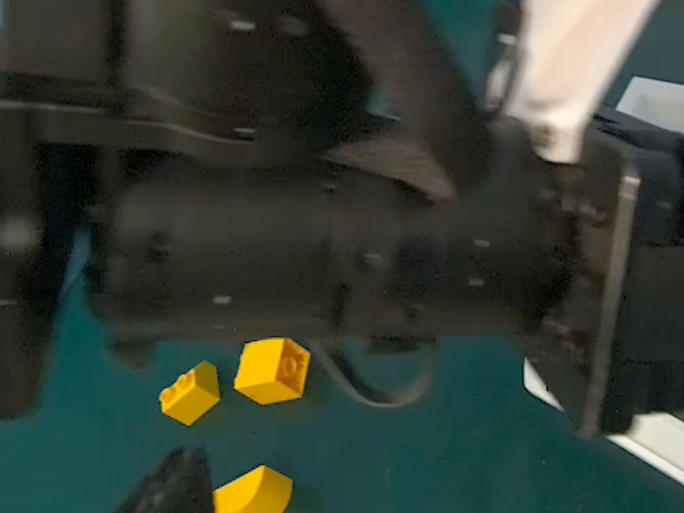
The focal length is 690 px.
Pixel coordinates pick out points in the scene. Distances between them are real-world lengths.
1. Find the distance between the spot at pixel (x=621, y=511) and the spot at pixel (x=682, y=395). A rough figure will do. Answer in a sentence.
That's roughly 232 mm.
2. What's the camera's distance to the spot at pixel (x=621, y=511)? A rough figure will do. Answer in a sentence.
The depth is 379 mm.
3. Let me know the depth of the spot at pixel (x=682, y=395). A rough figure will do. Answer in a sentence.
That's 174 mm.
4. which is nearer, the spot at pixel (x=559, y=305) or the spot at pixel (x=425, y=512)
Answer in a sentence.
The closer one is the spot at pixel (x=559, y=305).
